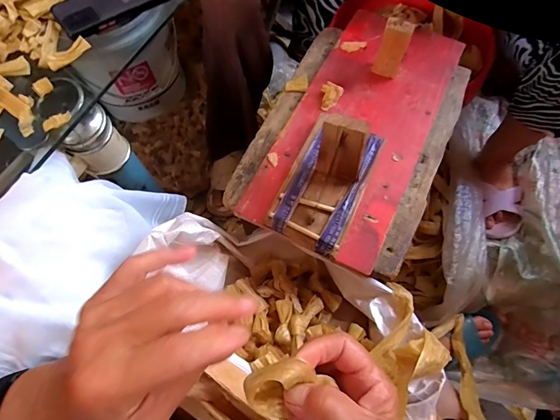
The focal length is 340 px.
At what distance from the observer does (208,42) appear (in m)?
0.558

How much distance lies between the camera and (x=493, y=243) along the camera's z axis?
2.206ft

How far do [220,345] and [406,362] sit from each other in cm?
27.7

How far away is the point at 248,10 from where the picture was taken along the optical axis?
509 mm

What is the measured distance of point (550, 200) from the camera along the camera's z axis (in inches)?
26.19

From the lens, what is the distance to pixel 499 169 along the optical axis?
28.03 inches

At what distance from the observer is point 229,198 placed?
1.351 ft

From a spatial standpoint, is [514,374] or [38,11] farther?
[514,374]

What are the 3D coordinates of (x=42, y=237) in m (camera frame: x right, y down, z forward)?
(-0.244, 0.028, 0.347)

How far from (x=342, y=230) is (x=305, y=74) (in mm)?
245

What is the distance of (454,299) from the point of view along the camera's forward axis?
24.80 inches

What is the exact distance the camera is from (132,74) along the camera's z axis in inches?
28.82

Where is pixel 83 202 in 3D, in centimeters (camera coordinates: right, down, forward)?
(-21.9, -0.8, 37.7)

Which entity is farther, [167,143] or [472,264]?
[167,143]

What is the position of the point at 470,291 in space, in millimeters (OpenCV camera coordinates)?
(355, 153, 633)

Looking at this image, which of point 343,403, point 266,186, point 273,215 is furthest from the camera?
point 266,186

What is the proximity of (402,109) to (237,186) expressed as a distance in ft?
0.775

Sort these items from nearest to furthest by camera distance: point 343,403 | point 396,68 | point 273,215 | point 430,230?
point 343,403 < point 273,215 < point 396,68 < point 430,230

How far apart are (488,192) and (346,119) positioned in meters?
0.521

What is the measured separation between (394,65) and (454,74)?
0.100 meters

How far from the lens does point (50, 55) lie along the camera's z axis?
18.06 inches

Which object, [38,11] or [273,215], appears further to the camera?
[38,11]

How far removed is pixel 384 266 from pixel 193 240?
222 millimetres
